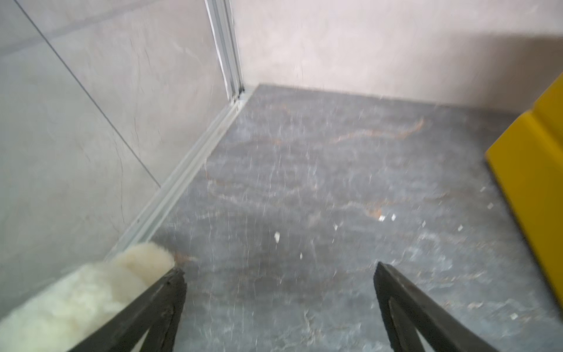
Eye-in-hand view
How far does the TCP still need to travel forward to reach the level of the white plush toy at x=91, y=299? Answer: Approximately 1.2cm.
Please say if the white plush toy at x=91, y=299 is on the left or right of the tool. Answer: From what I can see, left.
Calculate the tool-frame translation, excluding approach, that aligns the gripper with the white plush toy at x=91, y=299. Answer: You'd move 11.6cm to the left and 3.3cm down.
